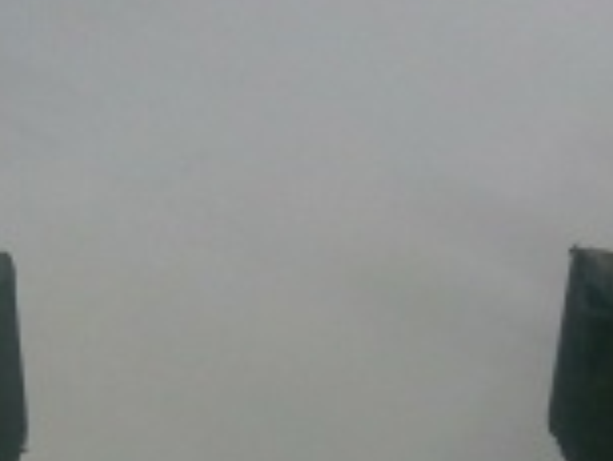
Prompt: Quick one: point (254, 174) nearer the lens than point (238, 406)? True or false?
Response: false

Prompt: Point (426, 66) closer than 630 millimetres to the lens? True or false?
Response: true

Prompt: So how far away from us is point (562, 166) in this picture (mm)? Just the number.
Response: 259

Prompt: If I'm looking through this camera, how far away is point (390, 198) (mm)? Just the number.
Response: 249

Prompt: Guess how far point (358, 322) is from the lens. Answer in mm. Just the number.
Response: 218

